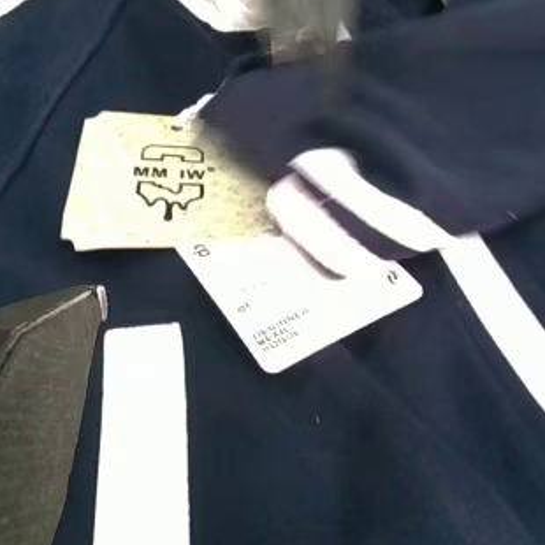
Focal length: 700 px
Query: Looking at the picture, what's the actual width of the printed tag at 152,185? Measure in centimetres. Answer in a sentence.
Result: The span of the printed tag at 152,185 from edge to edge is 6.2 centimetres.
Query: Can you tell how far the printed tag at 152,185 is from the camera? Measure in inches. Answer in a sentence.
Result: From the viewpoint of this photo, the printed tag at 152,185 is 9.5 inches away.
